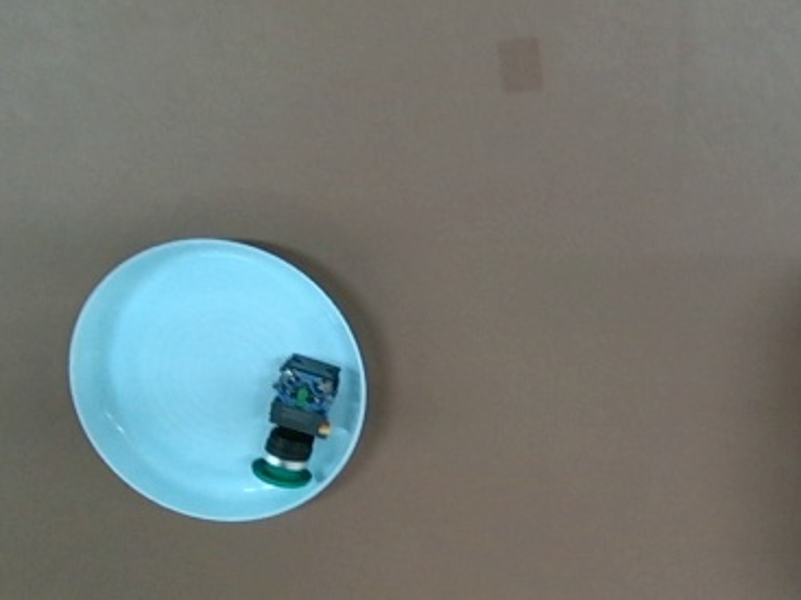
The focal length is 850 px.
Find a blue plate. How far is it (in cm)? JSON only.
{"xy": [156, 376], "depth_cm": 54.4}
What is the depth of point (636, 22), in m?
0.488
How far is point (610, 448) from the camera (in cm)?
55.7
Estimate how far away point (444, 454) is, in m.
0.559
